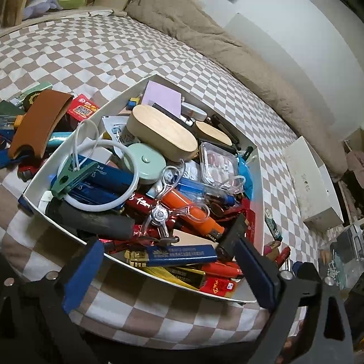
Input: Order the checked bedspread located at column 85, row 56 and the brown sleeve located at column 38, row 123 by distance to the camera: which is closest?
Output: brown sleeve
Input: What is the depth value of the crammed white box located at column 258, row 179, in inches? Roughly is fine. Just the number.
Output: 12
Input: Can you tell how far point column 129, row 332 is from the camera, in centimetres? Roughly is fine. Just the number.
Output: 12
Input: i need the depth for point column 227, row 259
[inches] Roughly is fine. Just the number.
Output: 7
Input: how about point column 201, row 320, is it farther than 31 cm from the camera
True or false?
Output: False.
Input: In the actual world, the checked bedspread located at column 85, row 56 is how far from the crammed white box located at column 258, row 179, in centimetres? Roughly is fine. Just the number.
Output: 47
